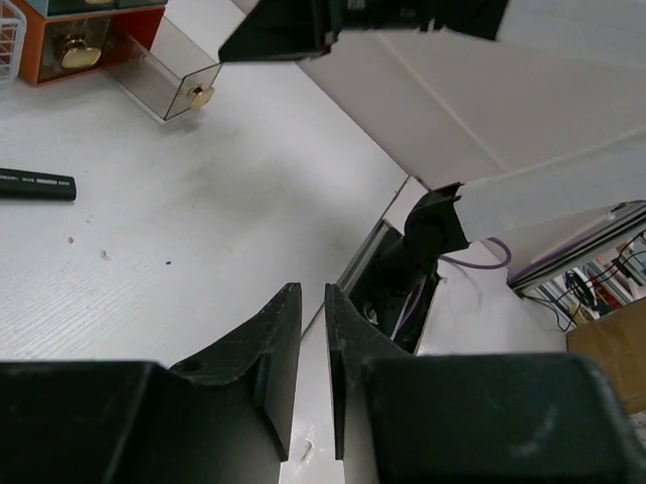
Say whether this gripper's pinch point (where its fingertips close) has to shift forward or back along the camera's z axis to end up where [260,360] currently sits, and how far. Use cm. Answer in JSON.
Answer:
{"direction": "back", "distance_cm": 7.2}

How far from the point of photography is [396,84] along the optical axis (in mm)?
717

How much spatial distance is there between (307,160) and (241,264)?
242mm

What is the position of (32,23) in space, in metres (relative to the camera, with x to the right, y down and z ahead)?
(-0.254, -0.194, 0.339)

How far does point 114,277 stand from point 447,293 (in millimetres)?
471

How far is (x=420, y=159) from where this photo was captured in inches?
30.15

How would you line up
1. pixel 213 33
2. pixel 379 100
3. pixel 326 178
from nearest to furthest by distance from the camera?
pixel 326 178 → pixel 213 33 → pixel 379 100

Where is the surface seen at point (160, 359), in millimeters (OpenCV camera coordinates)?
(-133, 90, 317)

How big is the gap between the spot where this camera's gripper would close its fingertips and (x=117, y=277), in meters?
0.249

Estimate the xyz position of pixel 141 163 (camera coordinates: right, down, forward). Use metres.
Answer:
(-0.193, -0.088, 0.411)

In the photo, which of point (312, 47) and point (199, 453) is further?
point (312, 47)

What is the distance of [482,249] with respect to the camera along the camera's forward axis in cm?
78.0

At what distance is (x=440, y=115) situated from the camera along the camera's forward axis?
712 millimetres

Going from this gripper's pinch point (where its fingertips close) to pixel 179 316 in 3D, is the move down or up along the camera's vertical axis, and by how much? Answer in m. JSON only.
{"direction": "down", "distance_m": 0.044}

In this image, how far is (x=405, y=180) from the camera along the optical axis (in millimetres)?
756

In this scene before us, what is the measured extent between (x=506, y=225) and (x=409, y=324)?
18.6cm

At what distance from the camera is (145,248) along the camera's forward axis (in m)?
0.362

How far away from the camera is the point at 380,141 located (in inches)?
30.65

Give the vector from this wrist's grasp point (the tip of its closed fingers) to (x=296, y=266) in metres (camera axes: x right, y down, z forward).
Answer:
(-0.028, 0.006, 0.312)

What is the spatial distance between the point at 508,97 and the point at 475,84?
5.8 centimetres

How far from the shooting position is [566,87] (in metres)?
0.615

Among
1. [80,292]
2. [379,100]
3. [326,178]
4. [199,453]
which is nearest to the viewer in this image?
[199,453]

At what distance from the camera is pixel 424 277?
1.652ft

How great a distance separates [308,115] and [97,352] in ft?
1.677

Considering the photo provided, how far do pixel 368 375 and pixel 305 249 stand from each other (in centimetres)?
45.4

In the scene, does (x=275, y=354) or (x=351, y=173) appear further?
(x=351, y=173)

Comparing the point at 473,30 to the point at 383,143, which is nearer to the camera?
the point at 473,30
